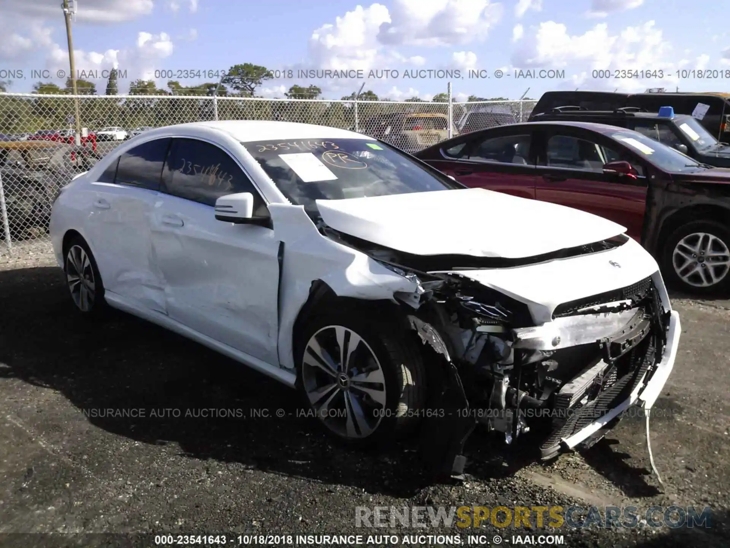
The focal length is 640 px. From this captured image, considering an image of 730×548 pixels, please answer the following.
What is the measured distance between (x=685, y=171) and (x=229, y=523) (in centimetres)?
567

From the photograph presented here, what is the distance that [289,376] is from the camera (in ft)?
11.6

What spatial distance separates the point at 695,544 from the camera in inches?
105

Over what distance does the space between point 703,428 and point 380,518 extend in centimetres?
204

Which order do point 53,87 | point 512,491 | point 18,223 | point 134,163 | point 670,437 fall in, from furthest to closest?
point 53,87 → point 18,223 → point 134,163 → point 670,437 → point 512,491

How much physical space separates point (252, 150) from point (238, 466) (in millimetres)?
1871

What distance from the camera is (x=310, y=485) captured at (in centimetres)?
306

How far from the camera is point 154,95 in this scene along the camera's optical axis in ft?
28.4

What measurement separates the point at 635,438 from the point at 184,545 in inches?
95.2

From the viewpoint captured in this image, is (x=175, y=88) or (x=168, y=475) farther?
(x=175, y=88)

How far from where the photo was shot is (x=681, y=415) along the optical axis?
3.80 meters

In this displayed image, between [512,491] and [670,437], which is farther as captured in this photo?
[670,437]

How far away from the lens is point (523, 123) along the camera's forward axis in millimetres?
7266

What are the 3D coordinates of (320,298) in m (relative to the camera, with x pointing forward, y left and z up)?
(3.31, 0.23, -0.13)

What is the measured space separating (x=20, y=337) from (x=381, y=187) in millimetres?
3209

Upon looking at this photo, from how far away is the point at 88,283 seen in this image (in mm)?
5309

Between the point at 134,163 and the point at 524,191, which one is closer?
the point at 134,163

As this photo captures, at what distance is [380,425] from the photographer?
10.2ft

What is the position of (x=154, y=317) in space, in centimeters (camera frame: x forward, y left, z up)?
(455, 150, -31)

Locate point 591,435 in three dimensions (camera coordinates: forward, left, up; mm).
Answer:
(3043, -1076, -767)

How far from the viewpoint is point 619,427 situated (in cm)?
365

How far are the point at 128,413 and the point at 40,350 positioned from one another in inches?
57.9

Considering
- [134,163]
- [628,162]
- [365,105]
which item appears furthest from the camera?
[365,105]
